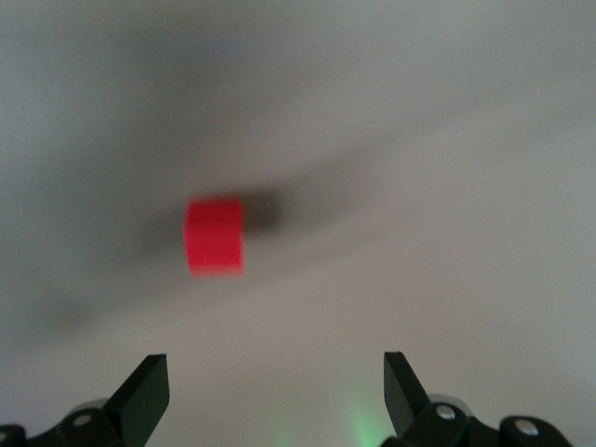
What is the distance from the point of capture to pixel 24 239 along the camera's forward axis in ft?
0.791

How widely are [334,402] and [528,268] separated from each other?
24.1 centimetres

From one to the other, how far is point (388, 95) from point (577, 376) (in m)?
0.432

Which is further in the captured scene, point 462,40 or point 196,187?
point 196,187

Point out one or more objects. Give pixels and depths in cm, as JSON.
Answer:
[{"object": "red cube", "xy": [214, 236], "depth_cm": 22.4}]

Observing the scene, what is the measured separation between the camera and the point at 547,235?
0.287 m

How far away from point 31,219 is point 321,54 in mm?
206

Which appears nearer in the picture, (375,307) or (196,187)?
(196,187)

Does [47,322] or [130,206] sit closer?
[130,206]

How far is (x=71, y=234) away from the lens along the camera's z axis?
0.243 m

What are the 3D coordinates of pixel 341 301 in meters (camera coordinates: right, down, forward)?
(0.037, 0.066, 0.307)

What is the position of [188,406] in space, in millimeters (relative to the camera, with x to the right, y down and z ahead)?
(-113, 189, 376)

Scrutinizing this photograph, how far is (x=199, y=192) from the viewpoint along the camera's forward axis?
0.235m

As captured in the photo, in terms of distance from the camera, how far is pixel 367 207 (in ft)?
0.836

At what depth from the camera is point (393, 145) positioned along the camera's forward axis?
229mm

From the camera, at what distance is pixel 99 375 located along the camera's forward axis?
0.332 m

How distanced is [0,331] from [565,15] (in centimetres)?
43.6

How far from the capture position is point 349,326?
327 mm
